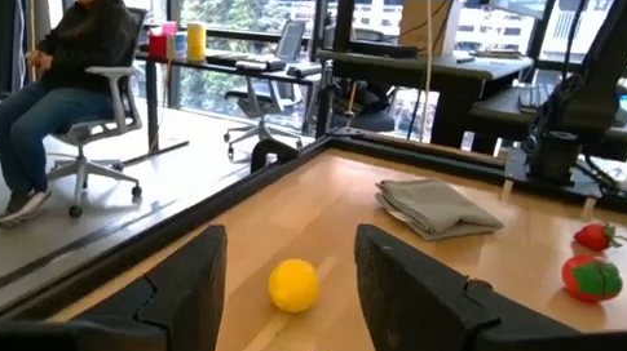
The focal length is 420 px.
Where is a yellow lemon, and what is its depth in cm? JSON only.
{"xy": [294, 278], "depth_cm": 35.1}
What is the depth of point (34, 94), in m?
2.014
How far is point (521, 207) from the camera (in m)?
0.606
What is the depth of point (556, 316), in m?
0.378
